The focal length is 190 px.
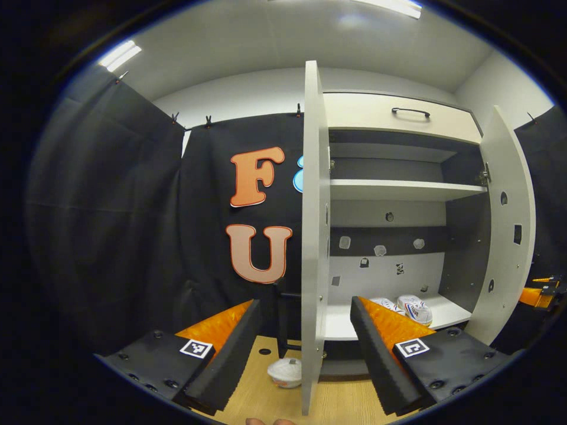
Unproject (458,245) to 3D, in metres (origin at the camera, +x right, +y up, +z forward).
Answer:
(0.623, -0.136, 0.454)

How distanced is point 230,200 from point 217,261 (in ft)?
1.098

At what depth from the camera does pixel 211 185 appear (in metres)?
0.862

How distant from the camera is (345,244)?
2.175 ft

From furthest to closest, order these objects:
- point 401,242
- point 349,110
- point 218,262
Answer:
1. point 218,262
2. point 401,242
3. point 349,110

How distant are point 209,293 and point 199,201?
512 mm

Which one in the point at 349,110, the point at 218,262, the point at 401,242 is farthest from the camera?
the point at 218,262

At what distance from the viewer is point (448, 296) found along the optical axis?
44.2 centimetres

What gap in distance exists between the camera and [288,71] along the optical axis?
130.0cm

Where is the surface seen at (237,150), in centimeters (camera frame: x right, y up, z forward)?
(-23.1, 34.1, 85.7)

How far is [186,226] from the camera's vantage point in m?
0.852

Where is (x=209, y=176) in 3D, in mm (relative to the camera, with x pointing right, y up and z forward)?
(-364, 197, 865)

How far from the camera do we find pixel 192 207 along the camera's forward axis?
85.5cm

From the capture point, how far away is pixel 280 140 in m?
0.818

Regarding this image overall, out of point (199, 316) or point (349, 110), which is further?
point (199, 316)

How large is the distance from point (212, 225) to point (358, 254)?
65.1cm

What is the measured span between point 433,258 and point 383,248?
239 millimetres

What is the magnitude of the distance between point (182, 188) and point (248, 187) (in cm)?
37.0

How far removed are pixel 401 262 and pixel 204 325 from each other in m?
0.723

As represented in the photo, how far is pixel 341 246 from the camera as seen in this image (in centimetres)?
66.6

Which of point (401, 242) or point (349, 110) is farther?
point (401, 242)

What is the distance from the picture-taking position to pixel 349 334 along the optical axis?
37.0cm

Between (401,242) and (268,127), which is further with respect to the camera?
(268,127)
